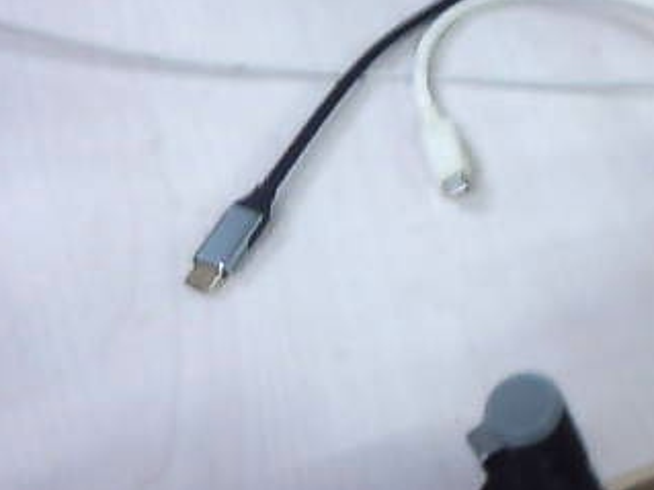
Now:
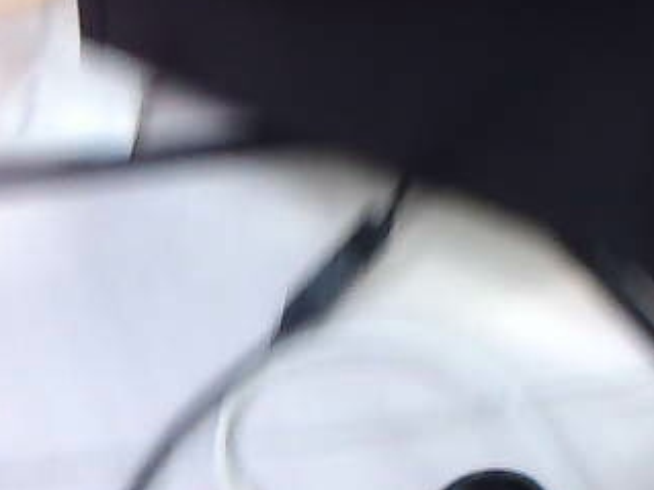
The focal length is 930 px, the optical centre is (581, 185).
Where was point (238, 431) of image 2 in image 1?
[443, 57]
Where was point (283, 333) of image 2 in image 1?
out of view
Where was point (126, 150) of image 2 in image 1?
out of view
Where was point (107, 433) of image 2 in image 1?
[299, 43]
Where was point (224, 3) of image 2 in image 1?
out of view
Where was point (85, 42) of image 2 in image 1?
out of view
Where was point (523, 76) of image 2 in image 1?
out of view
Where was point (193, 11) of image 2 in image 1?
out of view
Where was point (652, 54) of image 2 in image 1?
out of view
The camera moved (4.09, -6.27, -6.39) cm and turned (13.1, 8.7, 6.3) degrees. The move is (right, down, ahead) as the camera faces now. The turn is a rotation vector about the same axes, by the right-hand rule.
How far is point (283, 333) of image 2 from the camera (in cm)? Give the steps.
Match in image 1: out of view, so can't triangulate
Depth by eye ≈ 43.8 cm
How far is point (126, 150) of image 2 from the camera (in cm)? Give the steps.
Match in image 1: out of view, so can't triangulate
Depth by eye ≈ 51.6 cm
